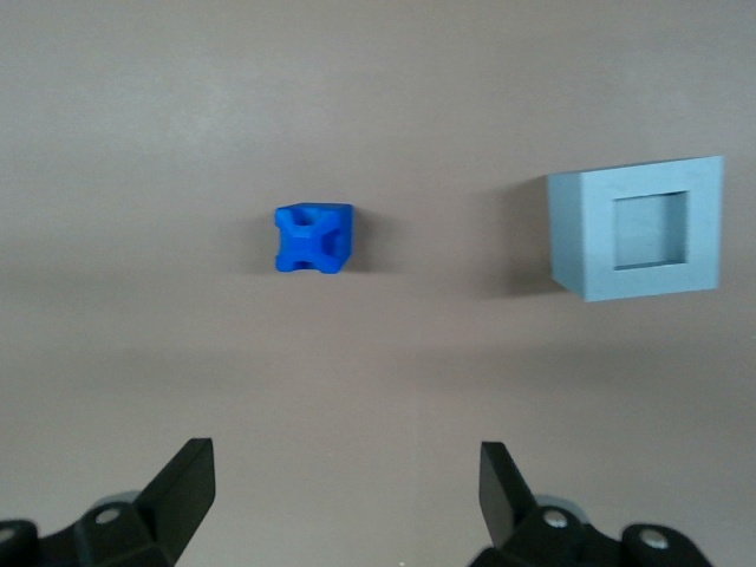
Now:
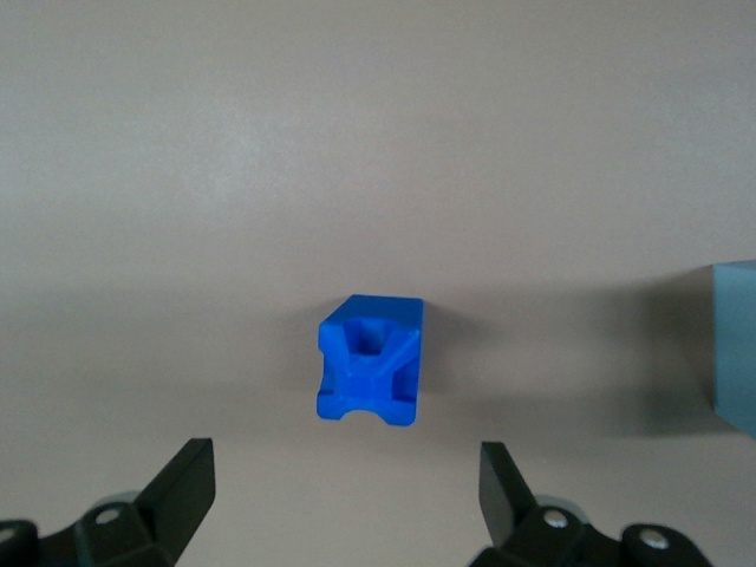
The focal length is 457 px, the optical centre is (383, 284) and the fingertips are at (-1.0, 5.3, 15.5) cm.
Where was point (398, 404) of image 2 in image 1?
[327, 257]
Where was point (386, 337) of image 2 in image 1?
[318, 216]
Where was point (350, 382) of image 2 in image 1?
[294, 241]
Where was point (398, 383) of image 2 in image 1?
[327, 245]
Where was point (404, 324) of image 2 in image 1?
[332, 210]
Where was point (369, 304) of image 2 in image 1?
[311, 204]
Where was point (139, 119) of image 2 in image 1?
[137, 75]
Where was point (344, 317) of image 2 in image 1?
[292, 207]
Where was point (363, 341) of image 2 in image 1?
[303, 220]
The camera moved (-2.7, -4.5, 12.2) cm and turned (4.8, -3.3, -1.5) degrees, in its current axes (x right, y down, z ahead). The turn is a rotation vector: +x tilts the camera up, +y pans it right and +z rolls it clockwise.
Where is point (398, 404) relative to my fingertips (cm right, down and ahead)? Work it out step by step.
In image 1: (327, 257)
Lens distortion: small
Corrected for the turn = (327, 257) rotated by (-4.8, 3.3, 1.5) degrees = (354, 294)
Shift in y = 294 - 404 = -110 px
Pixels from centre = 294 - 284 = 10 px
Depth = (focal length · move down - pixels from centre · move ahead) / shift = (457 · (-4.5) - 10 · 12.2) / (-110) = (-2056.5 - 122) / (-110) = -2178.5 / (-110) = 19.8 cm
Right of the camera = (x - centre x) · depth / focal length = (398 - 383) · 19.8 / 457 = 0.6 cm
Down from the camera = (y - centre y) · depth / focal length = (404 - 284) · 19.8 / 457 = 5.2 cm
From the fingertips = (right, down, depth) - fingertips = (0.6, 5.2, 19.8) - (-1.0, 5.3, 15.5) = (1.6, -0.1, 4.3) cm
Between the fingers? no
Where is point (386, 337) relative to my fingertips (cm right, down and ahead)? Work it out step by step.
In image 1: (318, 216)
Lens distortion: small
Corrected for the turn = (318, 216) rotated by (-4.8, 3.3, 1.5) degrees = (346, 254)
Shift in y = 254 - 337 = -83 px
Pixels from centre = 254 - 284 = -30 px
Depth = (focal length · move down - pixels from centre · move ahead) / shift = (457 · (-4.5) - (-30) · 12.2) / (-83) = (-2056.5 - (-366)) / (-83) = -1690.5 / (-83) = 20.4 cm
Right of the camera = (x - centre x) · depth / focal length = (386 - 383) · 20.4 / 457 = 0.1 cm
Down from the camera = (y - centre y) · depth / focal length = (337 - 284) · 20.4 / 457 = 2.4 cm
From the fingertips = (right, down, depth) - fingertips = (0.1, 2.4, 20.4) - (-1.0, 5.3, 15.5) = (1.1, -2.9, 4.9) cm
Between the fingers? no
